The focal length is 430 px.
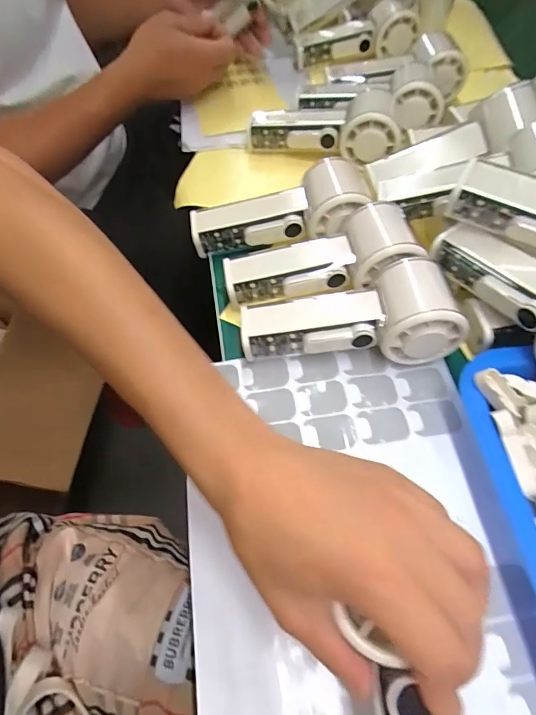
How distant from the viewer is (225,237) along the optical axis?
1.197 feet

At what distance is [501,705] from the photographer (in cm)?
21.2

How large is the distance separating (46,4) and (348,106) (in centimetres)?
43.4

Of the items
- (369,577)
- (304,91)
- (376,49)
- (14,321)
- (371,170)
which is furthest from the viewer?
(14,321)

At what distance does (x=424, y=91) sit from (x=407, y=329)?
0.30 metres

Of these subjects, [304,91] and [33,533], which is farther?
[304,91]

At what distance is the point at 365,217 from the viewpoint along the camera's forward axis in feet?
1.08

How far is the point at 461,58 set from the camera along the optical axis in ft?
1.50

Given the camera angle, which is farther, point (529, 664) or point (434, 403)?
point (434, 403)

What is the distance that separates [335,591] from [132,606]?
22.6 cm

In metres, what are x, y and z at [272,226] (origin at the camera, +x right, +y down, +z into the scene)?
(0.004, -0.111, 0.359)

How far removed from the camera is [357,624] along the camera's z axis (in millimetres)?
187

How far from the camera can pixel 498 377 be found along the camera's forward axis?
26.5 cm

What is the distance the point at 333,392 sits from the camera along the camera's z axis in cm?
30.4

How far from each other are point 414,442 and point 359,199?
18.7cm

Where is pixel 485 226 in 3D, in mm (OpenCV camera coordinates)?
(152, -91, 298)

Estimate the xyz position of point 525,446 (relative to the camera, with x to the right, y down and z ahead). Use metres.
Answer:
(0.148, 0.051, 0.245)

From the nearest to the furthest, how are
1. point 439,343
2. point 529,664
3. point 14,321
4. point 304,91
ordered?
1. point 529,664
2. point 439,343
3. point 304,91
4. point 14,321

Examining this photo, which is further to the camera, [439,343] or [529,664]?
[439,343]

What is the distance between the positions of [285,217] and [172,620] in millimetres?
320

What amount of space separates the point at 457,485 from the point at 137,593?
250 mm

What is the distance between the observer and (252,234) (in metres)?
0.36

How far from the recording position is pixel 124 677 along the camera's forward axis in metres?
0.30
